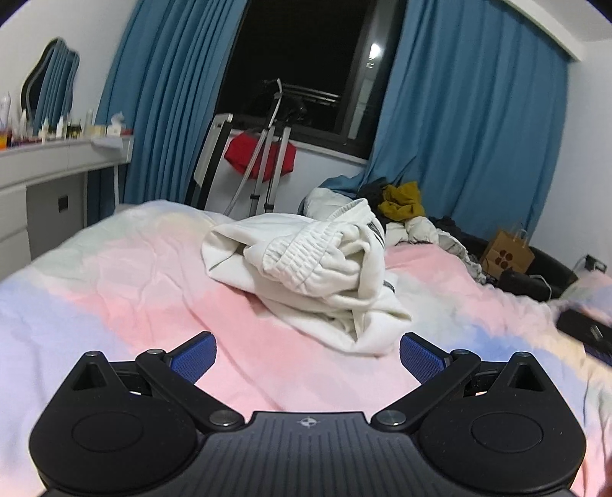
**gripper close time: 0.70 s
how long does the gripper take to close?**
it takes 0.70 s to close.

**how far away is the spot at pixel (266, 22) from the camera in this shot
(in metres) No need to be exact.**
1.3 m

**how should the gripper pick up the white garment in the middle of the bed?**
pinch a raised fold of the fabric and lift it slowly so it doesn't drag the bedding along.

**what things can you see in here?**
bed, white garment, curtains, window, vanity with mirror, clothes pile, brown bag, gripper

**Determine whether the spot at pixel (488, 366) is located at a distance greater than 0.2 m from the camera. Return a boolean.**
false

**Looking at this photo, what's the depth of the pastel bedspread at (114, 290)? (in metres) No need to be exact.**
0.3 m

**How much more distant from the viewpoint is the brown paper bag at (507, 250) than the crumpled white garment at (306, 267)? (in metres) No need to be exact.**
1.2 m

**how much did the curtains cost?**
there's no way to tell what the curtains cost from a photo.

